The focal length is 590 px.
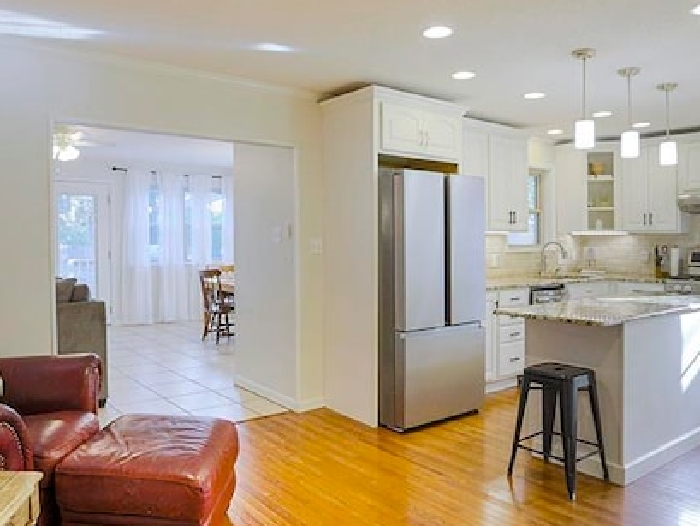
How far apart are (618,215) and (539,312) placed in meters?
3.56

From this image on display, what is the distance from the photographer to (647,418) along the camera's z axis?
3435mm

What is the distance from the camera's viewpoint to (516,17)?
9.76ft

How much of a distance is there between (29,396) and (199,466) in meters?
1.07

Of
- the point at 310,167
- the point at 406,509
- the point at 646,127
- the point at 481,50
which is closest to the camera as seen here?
the point at 406,509

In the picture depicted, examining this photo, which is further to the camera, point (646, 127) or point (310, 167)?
point (646, 127)

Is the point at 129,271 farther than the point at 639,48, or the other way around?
the point at 129,271

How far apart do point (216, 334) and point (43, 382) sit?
4.62 metres

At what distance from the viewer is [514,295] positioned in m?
5.14

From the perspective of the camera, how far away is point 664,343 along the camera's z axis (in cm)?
354

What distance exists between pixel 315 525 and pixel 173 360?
3809 mm

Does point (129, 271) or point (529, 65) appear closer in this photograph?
point (529, 65)

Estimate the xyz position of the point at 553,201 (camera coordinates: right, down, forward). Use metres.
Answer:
(2.17, -0.67, 6.55)

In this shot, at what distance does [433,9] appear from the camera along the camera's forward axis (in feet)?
9.27

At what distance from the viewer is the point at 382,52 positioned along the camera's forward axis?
3440 millimetres

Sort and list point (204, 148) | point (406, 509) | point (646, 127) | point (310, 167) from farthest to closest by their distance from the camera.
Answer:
point (204, 148), point (646, 127), point (310, 167), point (406, 509)

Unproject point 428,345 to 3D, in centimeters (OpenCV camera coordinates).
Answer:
(53, 57, 416)

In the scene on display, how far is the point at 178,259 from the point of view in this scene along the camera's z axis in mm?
8839

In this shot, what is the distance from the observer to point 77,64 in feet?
10.8

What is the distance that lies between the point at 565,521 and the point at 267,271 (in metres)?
2.75

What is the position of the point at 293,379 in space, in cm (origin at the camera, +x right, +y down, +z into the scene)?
(-44, 89, 447)

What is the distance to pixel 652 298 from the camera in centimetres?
407

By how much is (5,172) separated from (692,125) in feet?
19.6
